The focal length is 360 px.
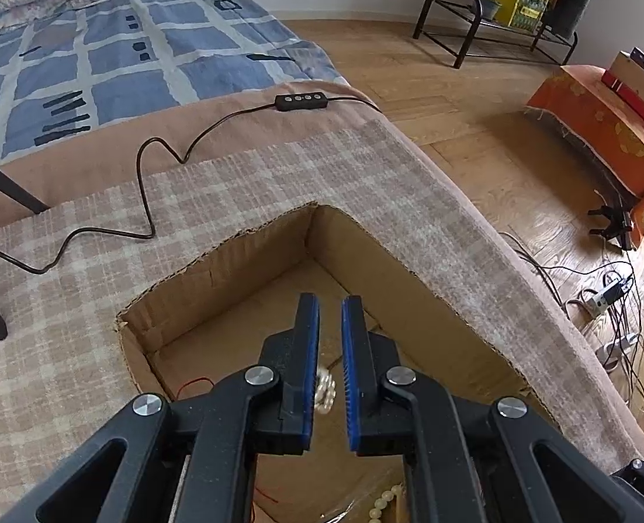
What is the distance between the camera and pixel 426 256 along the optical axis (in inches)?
12.65

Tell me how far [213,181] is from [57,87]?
0.353 m

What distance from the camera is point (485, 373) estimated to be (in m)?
0.221

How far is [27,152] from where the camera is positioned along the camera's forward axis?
11.57 inches

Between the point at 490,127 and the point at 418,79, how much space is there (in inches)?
13.52

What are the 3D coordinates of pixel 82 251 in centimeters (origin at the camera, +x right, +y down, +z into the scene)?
(-20.2, -0.2, 25.6)

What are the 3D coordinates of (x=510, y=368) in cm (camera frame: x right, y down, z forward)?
(12.1, 7.3, 20.6)

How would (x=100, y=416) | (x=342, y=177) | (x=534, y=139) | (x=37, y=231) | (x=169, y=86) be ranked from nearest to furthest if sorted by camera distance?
(x=100, y=416)
(x=37, y=231)
(x=342, y=177)
(x=169, y=86)
(x=534, y=139)

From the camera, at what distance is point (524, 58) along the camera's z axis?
6.154 feet

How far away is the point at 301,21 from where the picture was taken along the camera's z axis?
4.572 ft

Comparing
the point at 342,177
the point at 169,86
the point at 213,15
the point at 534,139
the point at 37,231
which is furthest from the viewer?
the point at 534,139

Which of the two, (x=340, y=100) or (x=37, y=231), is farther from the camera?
(x=340, y=100)

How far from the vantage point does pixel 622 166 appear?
101.9 centimetres

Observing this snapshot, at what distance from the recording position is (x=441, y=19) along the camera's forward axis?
167.8 centimetres

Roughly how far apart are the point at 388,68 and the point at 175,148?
119.9 cm

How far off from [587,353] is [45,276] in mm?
507

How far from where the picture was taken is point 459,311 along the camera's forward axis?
0.295 metres

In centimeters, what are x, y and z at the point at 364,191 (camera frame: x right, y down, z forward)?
(4.3, -7.0, 35.8)

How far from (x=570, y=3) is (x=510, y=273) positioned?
7.469ft

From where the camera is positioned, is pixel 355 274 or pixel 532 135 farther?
pixel 532 135

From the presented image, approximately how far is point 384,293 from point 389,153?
0.669 ft

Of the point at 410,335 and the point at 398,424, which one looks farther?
the point at 410,335

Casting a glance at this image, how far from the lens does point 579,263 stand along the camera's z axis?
85.9 centimetres
